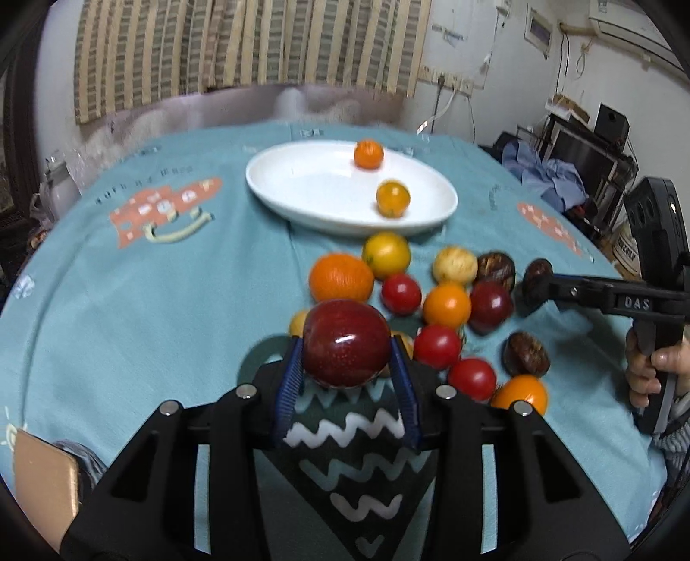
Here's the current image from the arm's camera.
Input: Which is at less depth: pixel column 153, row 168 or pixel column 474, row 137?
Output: pixel column 153, row 168
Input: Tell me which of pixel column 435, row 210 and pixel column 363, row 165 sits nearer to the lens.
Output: pixel column 435, row 210
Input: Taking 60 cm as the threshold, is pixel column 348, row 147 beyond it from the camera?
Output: No
